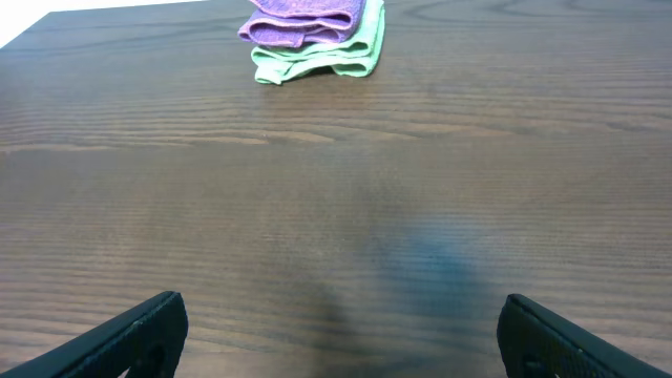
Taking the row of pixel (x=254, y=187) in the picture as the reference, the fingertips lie below it.
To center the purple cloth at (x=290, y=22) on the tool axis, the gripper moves 0.049 m to the left and 0.073 m up.
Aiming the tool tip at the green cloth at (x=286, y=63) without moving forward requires 0.056 m to the left and 0.033 m up.
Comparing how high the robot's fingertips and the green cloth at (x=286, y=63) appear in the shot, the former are lower.
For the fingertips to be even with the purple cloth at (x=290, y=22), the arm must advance 0.314 m.
